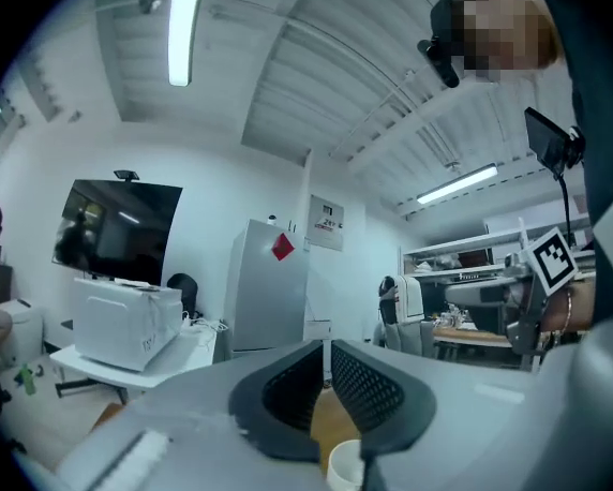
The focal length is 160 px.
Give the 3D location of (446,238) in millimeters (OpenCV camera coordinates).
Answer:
(3044, -204, 2806)

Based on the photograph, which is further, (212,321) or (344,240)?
(344,240)

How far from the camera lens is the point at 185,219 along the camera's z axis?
1350 mm

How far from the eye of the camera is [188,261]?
1300 millimetres

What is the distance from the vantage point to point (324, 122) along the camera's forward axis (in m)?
1.577

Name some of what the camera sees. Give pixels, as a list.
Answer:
- mug (346, 473)

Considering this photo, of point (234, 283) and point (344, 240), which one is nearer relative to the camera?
point (234, 283)

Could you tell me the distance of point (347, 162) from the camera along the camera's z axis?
2102 mm

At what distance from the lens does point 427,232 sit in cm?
277.1

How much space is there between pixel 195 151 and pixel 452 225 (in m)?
4.077

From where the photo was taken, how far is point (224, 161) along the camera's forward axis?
1.599 meters

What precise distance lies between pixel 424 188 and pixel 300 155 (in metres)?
2.047

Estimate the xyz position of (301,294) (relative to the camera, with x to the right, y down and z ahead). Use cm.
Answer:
(-3.9, 36.2, 116.5)

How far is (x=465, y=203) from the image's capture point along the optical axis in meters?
1.986

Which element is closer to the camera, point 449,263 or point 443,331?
point 443,331

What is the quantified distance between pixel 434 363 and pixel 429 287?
277.9cm

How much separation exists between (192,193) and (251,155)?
30.84 inches

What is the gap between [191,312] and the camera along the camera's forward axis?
3.304 feet
